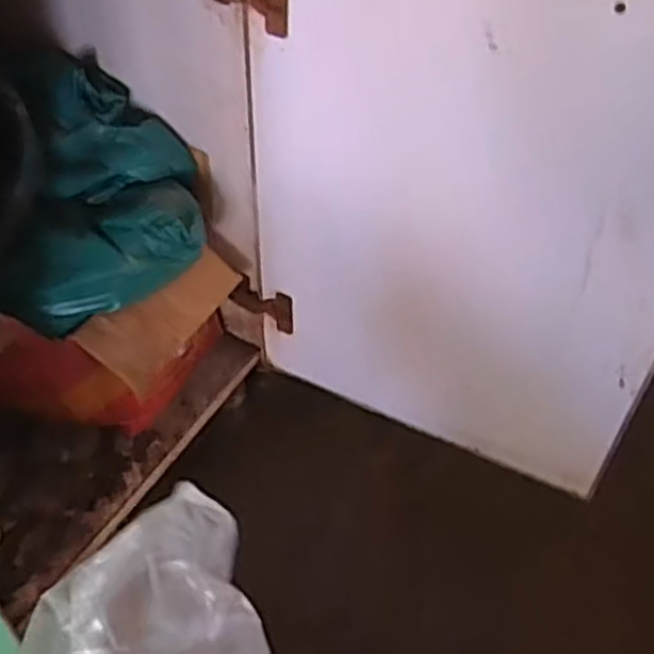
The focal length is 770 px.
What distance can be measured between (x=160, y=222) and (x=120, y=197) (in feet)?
0.285

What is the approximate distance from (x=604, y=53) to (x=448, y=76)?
0.117 m

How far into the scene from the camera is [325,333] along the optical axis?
0.845 metres

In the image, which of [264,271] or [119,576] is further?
[264,271]

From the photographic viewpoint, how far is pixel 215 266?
2.572 ft

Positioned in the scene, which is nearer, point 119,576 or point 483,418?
point 119,576

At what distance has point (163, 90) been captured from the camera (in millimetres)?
735

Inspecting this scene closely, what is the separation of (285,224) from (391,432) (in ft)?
1.111

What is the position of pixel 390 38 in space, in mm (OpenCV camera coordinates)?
(47, -218, 564)

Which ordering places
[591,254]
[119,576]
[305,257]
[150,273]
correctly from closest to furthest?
[119,576] < [591,254] < [150,273] < [305,257]

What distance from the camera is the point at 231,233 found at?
2.672 feet

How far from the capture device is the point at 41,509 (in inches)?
31.50

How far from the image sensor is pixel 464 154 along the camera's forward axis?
0.608 metres

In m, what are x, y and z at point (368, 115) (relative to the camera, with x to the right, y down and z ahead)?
(0.034, -0.176, 0.628)

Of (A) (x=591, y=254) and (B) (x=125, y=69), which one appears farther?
(B) (x=125, y=69)

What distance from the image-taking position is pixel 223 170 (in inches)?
29.94

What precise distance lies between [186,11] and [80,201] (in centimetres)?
20.6

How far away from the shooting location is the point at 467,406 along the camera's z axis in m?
0.825

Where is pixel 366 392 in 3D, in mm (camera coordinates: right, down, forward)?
(45, 72, 873)

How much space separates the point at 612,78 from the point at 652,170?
0.075 meters

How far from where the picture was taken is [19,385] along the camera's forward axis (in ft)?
2.464

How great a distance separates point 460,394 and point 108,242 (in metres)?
0.387

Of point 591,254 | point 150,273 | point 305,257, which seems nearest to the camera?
point 591,254
